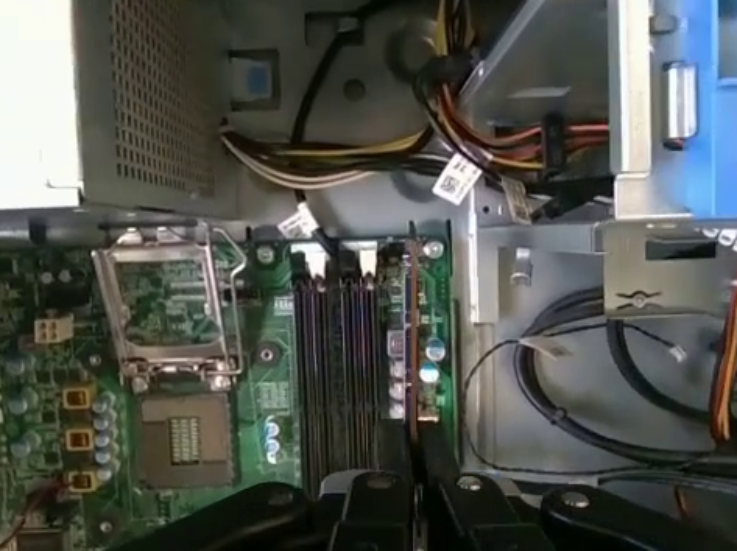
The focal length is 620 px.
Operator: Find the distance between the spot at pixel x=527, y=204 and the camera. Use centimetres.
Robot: 23.7 centimeters.
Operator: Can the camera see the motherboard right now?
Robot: Yes.
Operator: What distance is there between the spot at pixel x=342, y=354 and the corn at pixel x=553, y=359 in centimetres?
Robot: Can't see any corn.
